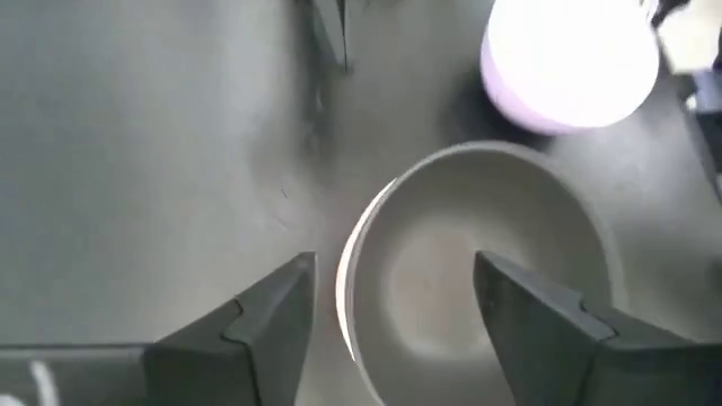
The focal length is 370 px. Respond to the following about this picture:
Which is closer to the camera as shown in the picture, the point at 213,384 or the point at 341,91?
the point at 213,384

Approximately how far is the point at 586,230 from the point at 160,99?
34.0cm

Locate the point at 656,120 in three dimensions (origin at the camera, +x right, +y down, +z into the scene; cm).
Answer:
(31.7, -9.4, 39.1)

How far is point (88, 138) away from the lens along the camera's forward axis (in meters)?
0.301

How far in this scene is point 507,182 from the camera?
0.711 feet

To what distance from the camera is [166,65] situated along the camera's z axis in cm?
32.5

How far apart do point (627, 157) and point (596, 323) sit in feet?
1.295

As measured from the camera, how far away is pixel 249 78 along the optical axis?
0.334 meters

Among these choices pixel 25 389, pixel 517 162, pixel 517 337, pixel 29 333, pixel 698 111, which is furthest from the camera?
pixel 698 111

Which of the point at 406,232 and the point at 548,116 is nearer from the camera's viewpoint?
the point at 406,232

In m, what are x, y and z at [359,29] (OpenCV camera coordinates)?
(-0.005, -0.176, 0.362)

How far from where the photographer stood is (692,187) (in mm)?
377

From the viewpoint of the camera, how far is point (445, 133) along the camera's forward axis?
34.9 centimetres

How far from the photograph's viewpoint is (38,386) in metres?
0.034

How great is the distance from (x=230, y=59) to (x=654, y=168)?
0.439 m

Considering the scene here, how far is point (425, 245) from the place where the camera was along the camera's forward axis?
0.241 meters

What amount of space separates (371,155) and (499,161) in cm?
14.6

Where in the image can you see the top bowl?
(429, 271)
